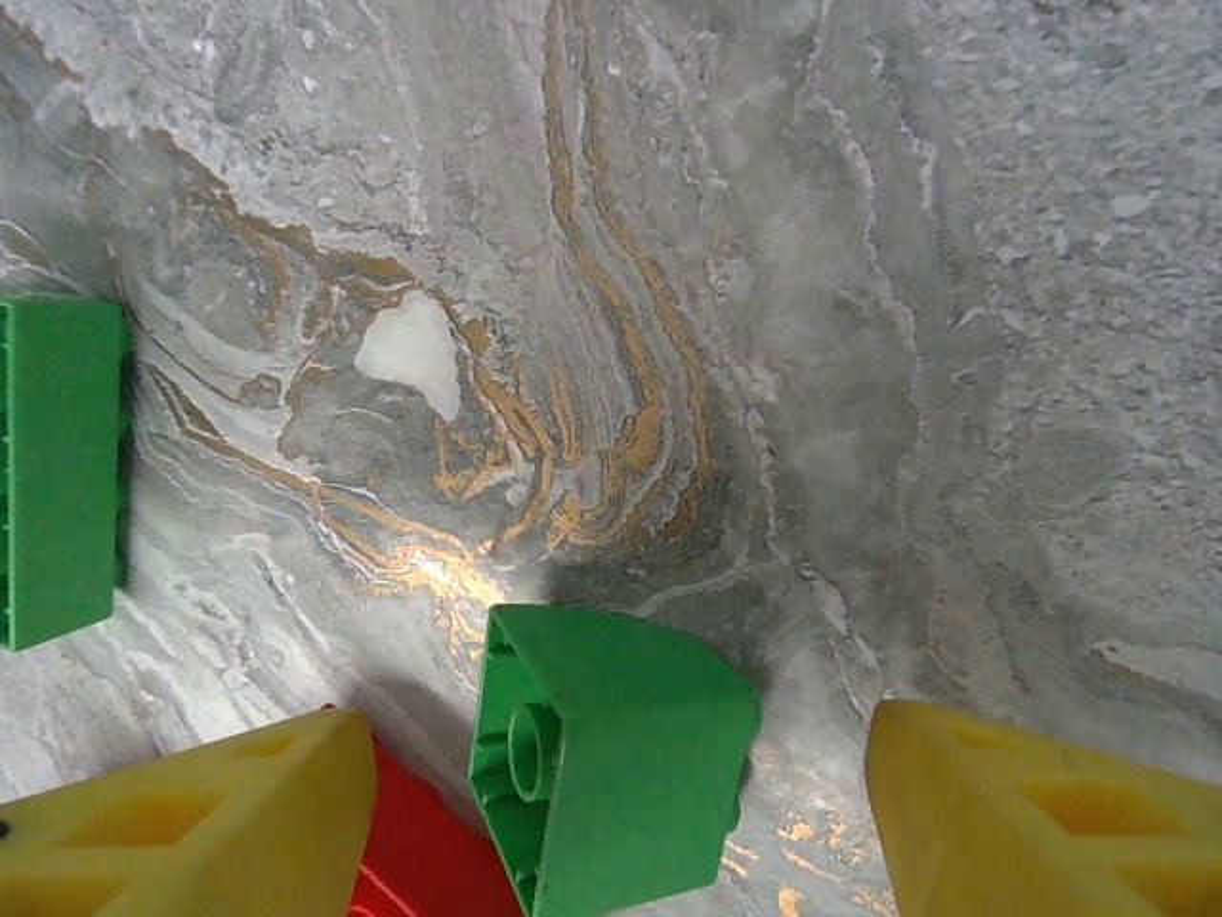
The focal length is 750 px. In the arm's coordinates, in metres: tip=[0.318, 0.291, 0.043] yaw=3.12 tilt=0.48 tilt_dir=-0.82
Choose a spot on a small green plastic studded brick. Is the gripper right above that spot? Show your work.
Small green plastic studded brick: at (611, 755)
Where the gripper would land: (622, 741)
Offset right in the picture ≈ -0.001 m
Offset up in the picture ≈ -0.001 m
Picture right, in the arm's axes = (cos(yaw), sin(yaw)) = (cos(3.12), sin(3.12)) = (-1.000, 0.022)
Picture up, in the arm's axes = (-sin(yaw), cos(yaw)) = (-0.022, -1.000)
Move = offset right · picture right + offset up · picture up = -0.001 · (-1.000, 0.022) + (-0.001) · (-0.022, -1.000) = (0.001, 0.001) m
Target = tip + move = (0.318, 0.291) + (0.001, 0.001) = (0.319, 0.292) m
Distance to move = √(0.001² + 0.001²) = 0.001 m
Lined up (within 0.02 m)? 0.001 < 0.02, so yes
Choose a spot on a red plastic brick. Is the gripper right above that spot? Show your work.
Red plastic brick: at (411, 862)
Where the gripper would land: (622, 741)
Offset right in the picture ≈ -0.039 m
Offset up in the picture ≈ -0.031 m
Picture right, in the arm's axes = (cos(yaw), sin(yaw)) = (cos(3.12), sin(3.12)) = (-1.000, 0.022)
Picture up, in the arm's axes = (-sin(yaw), cos(yaw)) = (-0.022, -1.000)
Move = offset right · picture right + offset up · picture up = -0.039 · (-1.000, 0.022) + (-0.031) · (-0.022, -1.000) = (0.040, 0.030) m
Target = tip + move = (0.318, 0.291) + (0.040, 0.030) = (0.358, 0.321) m
Distance to move = √(0.040² + 0.030²) = 0.050 m
Lined up (within 0.02 m)? 0.050 ≥ 0.02, so no
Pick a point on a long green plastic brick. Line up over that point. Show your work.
Long green plastic brick: at (58, 469)
Where the gripper would land: (622, 741)
Offset right in the picture ≈ -0.111 m
Offset up in the picture ≈ 0.032 m
Picture right, in the arm's axes = (cos(yaw), sin(yaw)) = (cos(3.12), sin(3.12)) = (-1.000, 0.022)
Picture up, in the arm's axes = (-sin(yaw), cos(yaw)) = (-0.022, -1.000)
Move = offset right · picture right + offset up · picture up = -0.111 · (-1.000, 0.022) + 0.032 · (-0.022, -1.000) = (0.110, -0.034) m
Target = tip + move = (0.318, 0.291) + (0.110, -0.034) = (0.428, 0.257) m
Distance to move = √(0.110² + (-0.034)²) = 0.115 m
Already lined up (within 0.02 m)? 0.115 ≥ 0.02, so no
